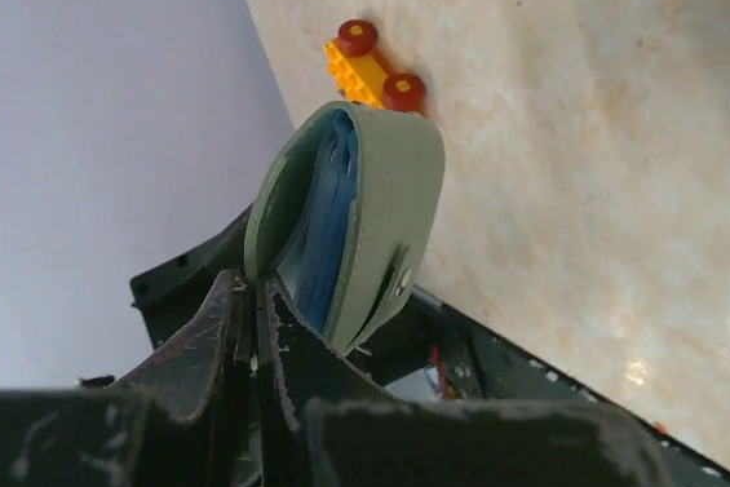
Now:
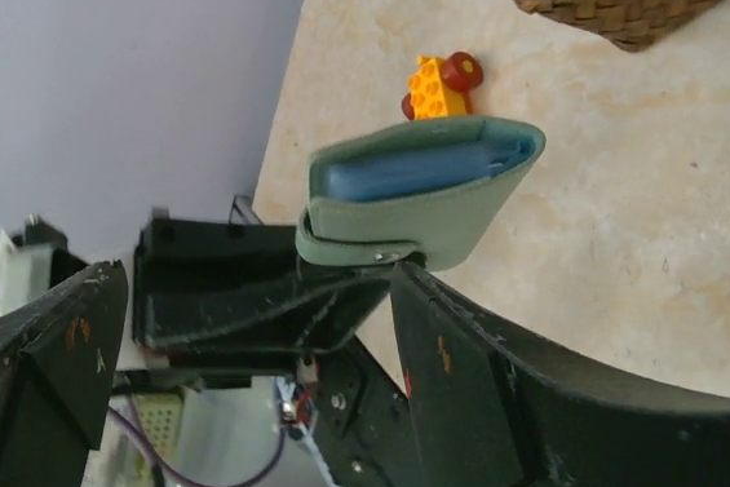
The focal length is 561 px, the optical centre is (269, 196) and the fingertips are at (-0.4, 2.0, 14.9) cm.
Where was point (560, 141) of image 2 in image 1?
[442, 45]
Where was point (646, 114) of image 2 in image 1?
out of view
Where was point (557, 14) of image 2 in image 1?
out of view
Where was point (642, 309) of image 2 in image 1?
[572, 151]
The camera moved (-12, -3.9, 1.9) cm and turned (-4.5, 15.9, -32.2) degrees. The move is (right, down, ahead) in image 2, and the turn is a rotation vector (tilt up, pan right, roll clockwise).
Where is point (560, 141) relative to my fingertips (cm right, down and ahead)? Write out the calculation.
Same point in image 1: (442, 45)
Lens distortion: small
Corrected for the turn = (442, 45) rotated by (4.5, -15.9, 32.2) degrees = (353, 80)
Shift in x = 353 - 560 = -207 px
Pixels from centre = 353 - 269 = 84 px
Depth = (focal length · move right - pixels from centre · move ahead) / shift = (561 · (-12) - 84 · 1.9) / (-207) = (-6732 - 159.6) / (-207) = -6891.6 / (-207) = 33.3 cm
Right of the camera = (x - centre x) · depth / focal length = (560 - 269) · 33.3 / 561 = 17.3 cm
Down from the camera = (y - centre y) · depth / focal length = (141 - 196) · 33.3 / 561 = -3.3 cm
Offset = (right, down, depth) - fingertips = (17.3, -3.3, 33.3) - (-0.4, 2.0, 14.9) = (17.7, -5.3, 18.4) cm
If I closed now, would that point be between the fingertips? no
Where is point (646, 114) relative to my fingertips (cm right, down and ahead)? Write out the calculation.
Same point in image 1: out of view, so can't triangulate
Depth ≈ 28.4 cm
Right of the camera ≈ 19.4 cm
Down from the camera ≈ -4.2 cm
Offset = (right, down, depth) - fingertips = (19.4, -4.2, 28.4) - (-0.4, 2.0, 14.9) = (19.8, -6.2, 13.5) cm
If I closed now, would that point be between the fingertips? no
